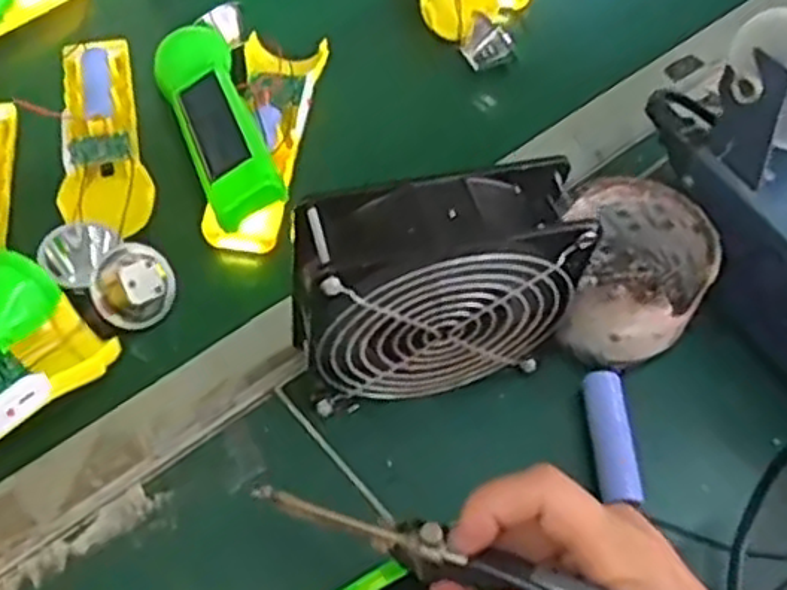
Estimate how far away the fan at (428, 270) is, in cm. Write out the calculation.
Edge pixels: (292, 300), (596, 245)
Real span ≈ 13.8 cm
Apparent span = √((596 − 292)² + (300 − 245)²) = 309 px
Focal length ≈ 880 px
Depth = focal length × real span / apparent span = 880 × 13.8 / 309 = 39.3 cm
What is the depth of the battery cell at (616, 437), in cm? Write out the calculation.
Edge pixels: (600, 369), (624, 501)
Real span ≈ 6.3 cm
Apparent span = √((624 − 600)² + (501 − 369)²) = 134 px
Depth = focal length × real span / apparent span = 880 × 6.3 / 134 = 41.4 cm
